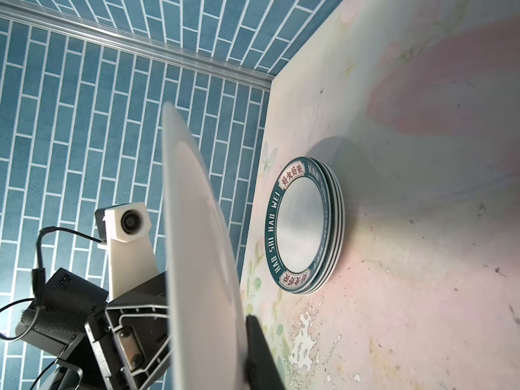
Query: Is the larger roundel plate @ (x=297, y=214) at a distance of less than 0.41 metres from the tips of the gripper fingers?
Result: Yes
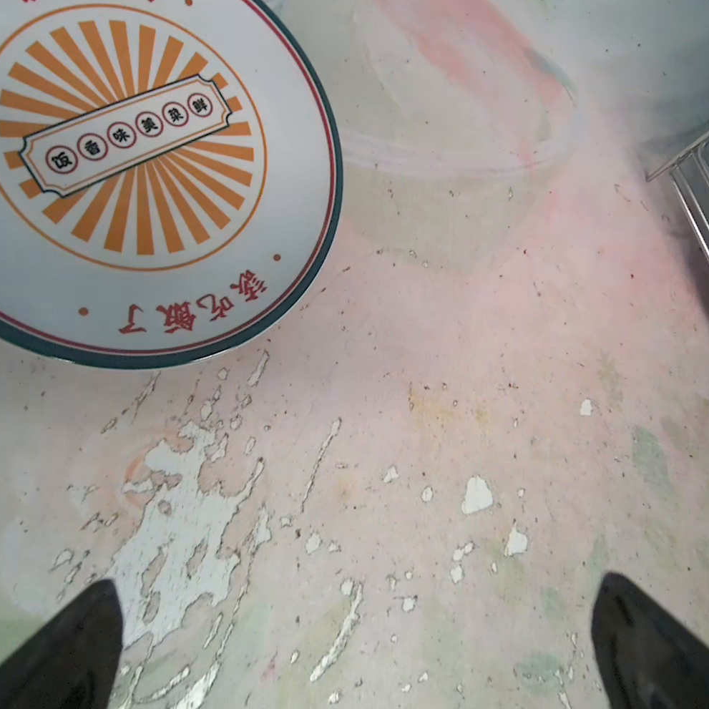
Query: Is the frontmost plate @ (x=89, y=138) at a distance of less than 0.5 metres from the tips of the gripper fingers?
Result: Yes
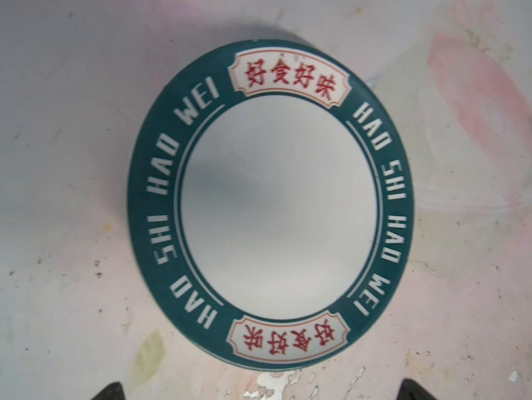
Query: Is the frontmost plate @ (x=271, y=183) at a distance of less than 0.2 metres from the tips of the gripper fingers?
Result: Yes
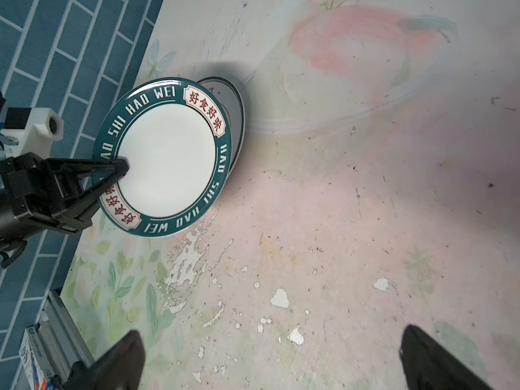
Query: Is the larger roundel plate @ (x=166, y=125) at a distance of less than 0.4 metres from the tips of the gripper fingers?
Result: Yes
